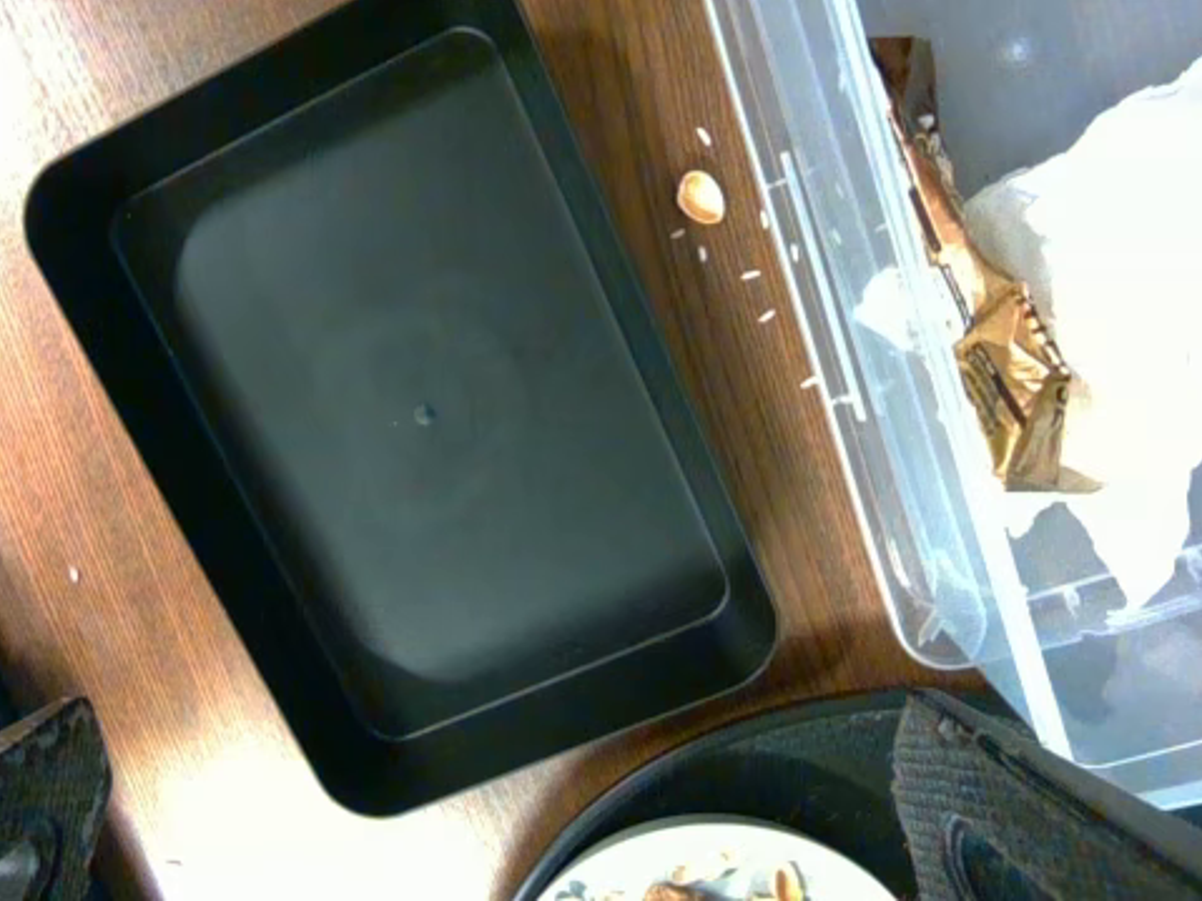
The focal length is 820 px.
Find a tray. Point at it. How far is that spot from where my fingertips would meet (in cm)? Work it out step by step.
Where the fingertips would meet: at (498, 739), depth ≈ 9.5 cm
Tray: at (329, 249), depth ≈ 31.4 cm
Forward = object depth - fingertip depth = 31.4 - 9.5 = 21.9 cm
Right of the fingertips ≈ -6.7 cm
Down from the fingertips ≈ -11.1 cm
Total distance = √(forward² + right² + down²) = √(21.9² + (-6.7)² + (-11.1)²) = 25.5 cm
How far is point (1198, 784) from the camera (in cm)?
23.0
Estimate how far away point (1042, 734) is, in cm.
23.1
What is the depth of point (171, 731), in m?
0.362
